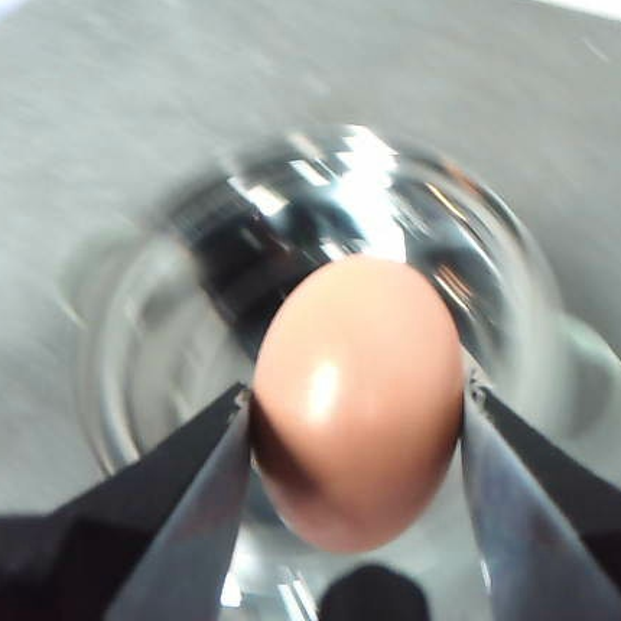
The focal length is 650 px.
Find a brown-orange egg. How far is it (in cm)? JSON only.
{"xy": [358, 374], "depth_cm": 11.0}
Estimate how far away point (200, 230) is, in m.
0.365
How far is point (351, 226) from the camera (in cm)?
36.7
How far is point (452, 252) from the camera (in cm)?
35.7
